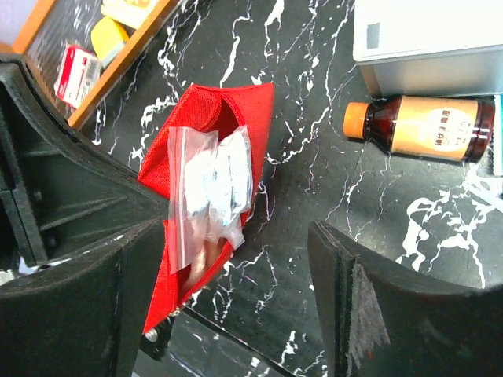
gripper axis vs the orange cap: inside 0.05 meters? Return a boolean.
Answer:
false
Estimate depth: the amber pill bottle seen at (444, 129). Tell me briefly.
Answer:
Roughly 0.212 meters.
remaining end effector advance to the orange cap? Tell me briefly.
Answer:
Around 0.114 meters forward.
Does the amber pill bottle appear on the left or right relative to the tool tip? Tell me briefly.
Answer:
The amber pill bottle? right.
